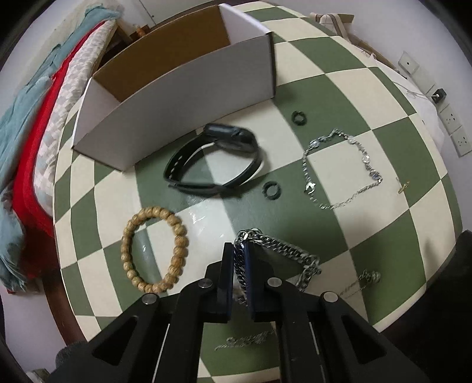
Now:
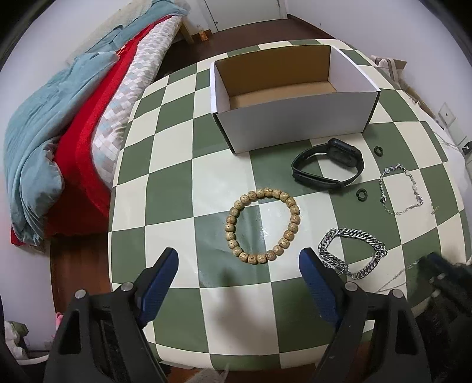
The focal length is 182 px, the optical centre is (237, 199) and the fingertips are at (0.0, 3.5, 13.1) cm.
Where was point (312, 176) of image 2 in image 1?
[185, 184]
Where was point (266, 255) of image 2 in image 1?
[159, 285]
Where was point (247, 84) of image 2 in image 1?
[135, 83]
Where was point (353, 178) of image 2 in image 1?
[246, 173]
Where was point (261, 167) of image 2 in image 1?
[146, 181]
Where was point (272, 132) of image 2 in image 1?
[149, 134]
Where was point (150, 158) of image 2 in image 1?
[70, 192]
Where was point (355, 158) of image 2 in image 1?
[246, 142]
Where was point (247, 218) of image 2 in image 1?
[140, 244]
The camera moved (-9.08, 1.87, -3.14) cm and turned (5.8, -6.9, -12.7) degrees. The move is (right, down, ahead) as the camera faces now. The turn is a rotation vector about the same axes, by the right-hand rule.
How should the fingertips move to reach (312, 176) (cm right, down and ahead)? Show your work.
Match in image 1: (185, 184)
Lens distortion: small
With the camera's turn undone = (185, 184) rotated by (-5.8, 6.9, 12.7) degrees = (210, 194)
Shift in x = 210 - 312 = -102 px
Pixels from centre = 210 - 237 = -27 px
Depth = (focal length · move right - pixels from centre · move ahead) / shift = (182 · (-9.08) - (-27) · (-3.14)) / (-102) = (-1652.56 - 84.78) / (-102) = -1737.34 / (-102) = 17.0 cm
Right of the camera ≈ 7.5 cm
Down from the camera ≈ -2.4 cm
Offset = (right, down, depth) - fingertips = (7.5, -2.4, 17.0) - (0.0, 3.5, 13.1) = (7.5, -5.9, 3.9) cm
If I closed now, would that point be between the fingertips? no
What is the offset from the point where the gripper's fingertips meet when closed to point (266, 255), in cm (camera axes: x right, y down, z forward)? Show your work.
Match in image 1: (159, 285)
Lens distortion: too large to triangulate
Estimated depth ≈ 16.1 cm
Right of the camera ≈ 2.7 cm
Down from the camera ≈ 5.1 cm
Offset = (right, down, depth) - fingertips = (2.7, 5.1, 16.1) - (0.0, 3.5, 13.1) = (2.7, 1.6, 3.0) cm
If I closed now, would that point be between the fingertips? no
